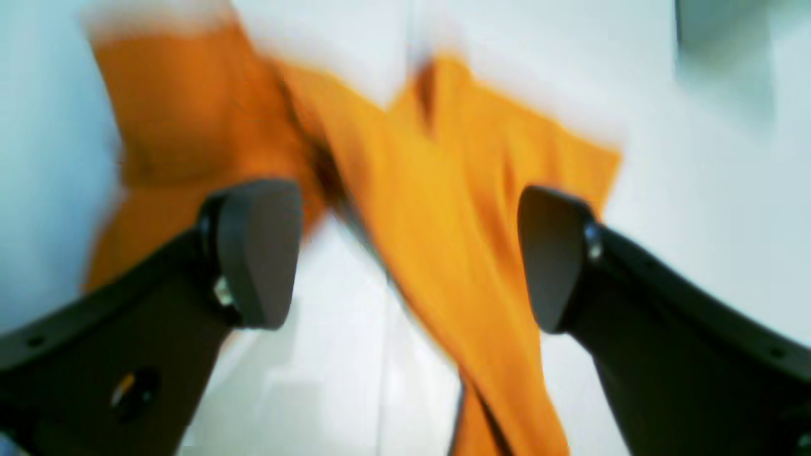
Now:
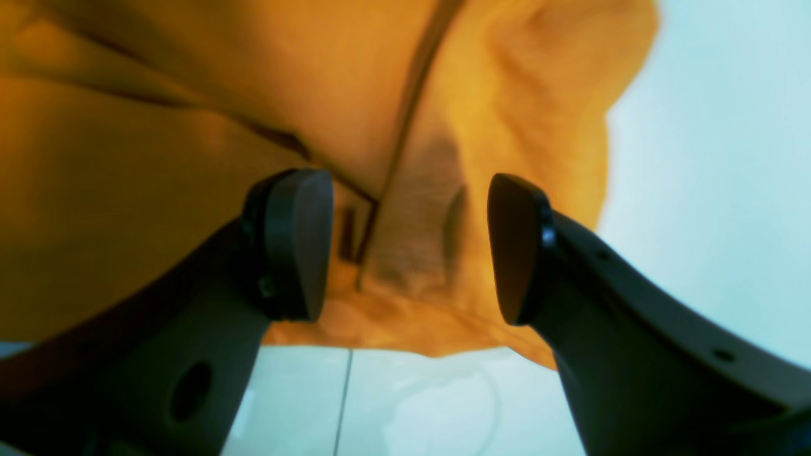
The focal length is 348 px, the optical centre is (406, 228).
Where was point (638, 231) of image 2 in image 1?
[547, 379]
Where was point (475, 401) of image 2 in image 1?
out of view
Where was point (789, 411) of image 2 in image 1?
on the gripper
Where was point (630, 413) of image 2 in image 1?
on the gripper
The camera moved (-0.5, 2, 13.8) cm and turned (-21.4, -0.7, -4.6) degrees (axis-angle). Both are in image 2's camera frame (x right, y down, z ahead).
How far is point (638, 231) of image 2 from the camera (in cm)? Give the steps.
Same point in image 1: (547, 379)
Lens distortion: small
With the camera's turn undone = (547, 379) rotated by (21.4, 0.7, 4.6) degrees = (533, 251)
Shift in x = 533 - 638 = -105 px
Pixels from centre = 533 - 406 = 127 px
Depth = (focal length * move right - pixels from centre * move ahead) / shift = (348 * (-0.5) - 127 * 13.8) / (-105) = (-174 - 1752.6) / (-105) = -1926.6 / (-105) = 18.3 cm
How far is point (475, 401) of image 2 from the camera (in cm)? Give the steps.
Same point in image 1: out of view, so can't triangulate
Depth: about 18.8 cm
